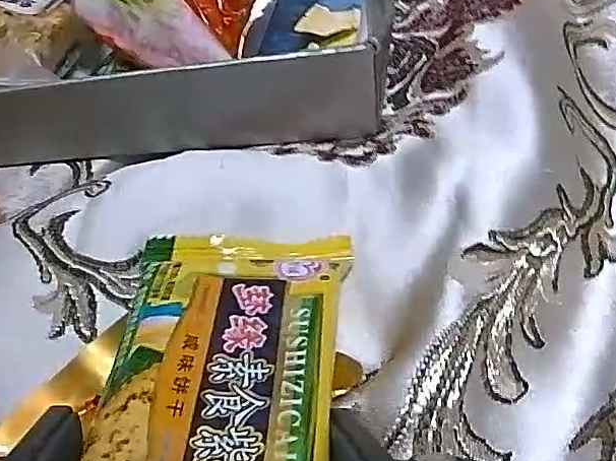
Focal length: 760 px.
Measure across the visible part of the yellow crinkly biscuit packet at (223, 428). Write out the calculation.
Physical size ≈ 4.4 cm
Edges: (86, 425), (327, 431)
Apparent size = √((327 - 86)² + (431 - 425)²) = 241 px
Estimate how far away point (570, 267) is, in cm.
19.6
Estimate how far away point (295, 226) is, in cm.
21.3
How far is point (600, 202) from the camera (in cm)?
21.5
